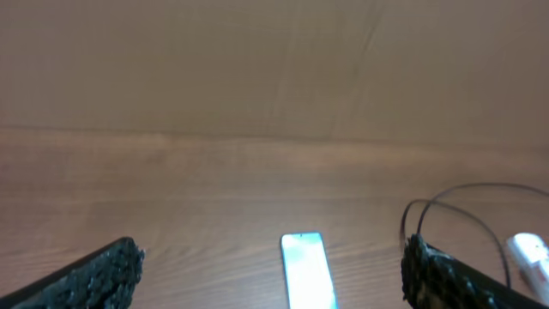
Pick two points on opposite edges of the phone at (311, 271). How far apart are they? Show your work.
Actual size ≈ 7.4 cm
Opposite edges: (286, 275), (328, 269)
Apparent size = √((328 - 286)² + (275 - 269)²) = 42 px
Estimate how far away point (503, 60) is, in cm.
53.9
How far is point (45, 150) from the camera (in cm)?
54.7
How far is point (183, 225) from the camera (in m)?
0.49
